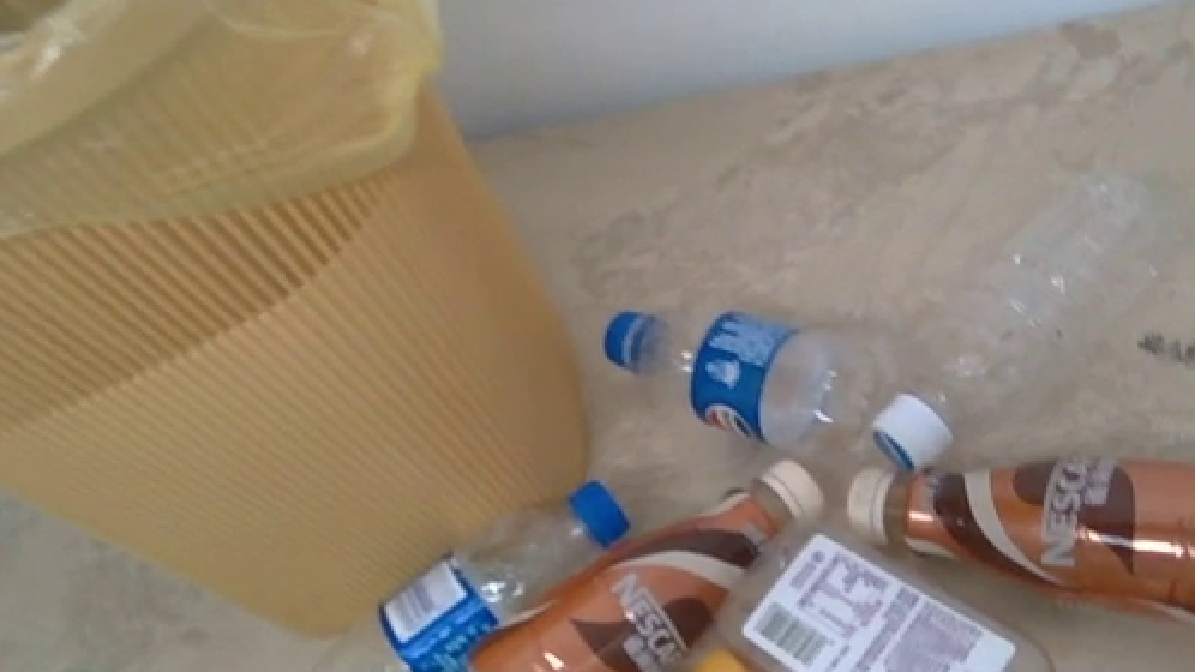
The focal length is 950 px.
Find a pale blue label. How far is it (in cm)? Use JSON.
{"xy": [740, 349], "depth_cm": 43.4}
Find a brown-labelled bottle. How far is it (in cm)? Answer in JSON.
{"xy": [1165, 536], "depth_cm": 32.1}
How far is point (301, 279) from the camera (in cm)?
32.0
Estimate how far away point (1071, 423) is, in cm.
42.7
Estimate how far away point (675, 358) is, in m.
0.500
